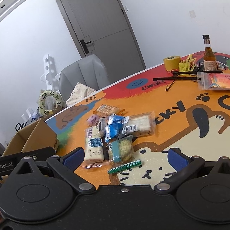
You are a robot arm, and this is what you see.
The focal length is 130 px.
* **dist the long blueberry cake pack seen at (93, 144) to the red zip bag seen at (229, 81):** 0.406 m
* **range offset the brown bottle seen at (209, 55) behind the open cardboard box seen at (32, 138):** 0.056 m
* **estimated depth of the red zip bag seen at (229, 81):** 0.263 m
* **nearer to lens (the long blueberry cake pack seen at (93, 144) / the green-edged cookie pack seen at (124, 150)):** the green-edged cookie pack
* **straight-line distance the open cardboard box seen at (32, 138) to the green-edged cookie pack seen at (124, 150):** 0.227 m
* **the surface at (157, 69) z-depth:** 0.585 m
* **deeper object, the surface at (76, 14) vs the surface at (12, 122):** the surface at (12, 122)
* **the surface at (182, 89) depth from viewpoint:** 0.366 m
